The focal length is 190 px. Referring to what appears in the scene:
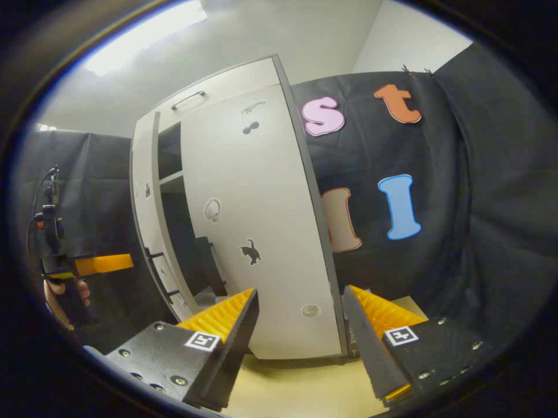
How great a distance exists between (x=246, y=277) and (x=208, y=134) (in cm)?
39.2

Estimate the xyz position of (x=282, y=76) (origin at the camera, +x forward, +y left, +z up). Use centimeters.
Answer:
(36.3, 0.2, 38.0)

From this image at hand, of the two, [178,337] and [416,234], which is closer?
[178,337]

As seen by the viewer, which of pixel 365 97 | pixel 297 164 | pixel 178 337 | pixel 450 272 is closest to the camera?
pixel 178 337

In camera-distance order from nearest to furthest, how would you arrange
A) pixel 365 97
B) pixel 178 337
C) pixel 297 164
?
1. pixel 178 337
2. pixel 297 164
3. pixel 365 97

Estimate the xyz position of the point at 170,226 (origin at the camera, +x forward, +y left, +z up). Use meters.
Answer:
(0.616, 0.408, -0.069)

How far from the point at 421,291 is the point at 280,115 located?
0.958 meters

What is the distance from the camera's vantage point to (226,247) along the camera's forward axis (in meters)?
0.407

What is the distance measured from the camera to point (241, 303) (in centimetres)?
11.9

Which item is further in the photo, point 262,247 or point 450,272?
point 450,272

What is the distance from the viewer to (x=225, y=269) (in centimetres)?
41.4

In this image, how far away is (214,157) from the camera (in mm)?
403

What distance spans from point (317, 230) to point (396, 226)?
509 mm

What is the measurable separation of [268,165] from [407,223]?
0.624 meters

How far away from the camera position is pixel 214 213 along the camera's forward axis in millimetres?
409

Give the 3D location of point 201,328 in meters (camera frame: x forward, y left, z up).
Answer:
(0.081, 0.047, -0.076)

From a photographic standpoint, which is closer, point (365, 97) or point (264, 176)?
point (264, 176)

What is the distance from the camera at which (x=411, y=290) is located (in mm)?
627

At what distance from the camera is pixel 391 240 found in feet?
2.209

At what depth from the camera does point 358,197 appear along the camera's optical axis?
2.403ft

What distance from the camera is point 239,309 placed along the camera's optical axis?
0.361 ft

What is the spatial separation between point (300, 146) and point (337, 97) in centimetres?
69.6

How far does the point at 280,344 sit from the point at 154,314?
53.0cm
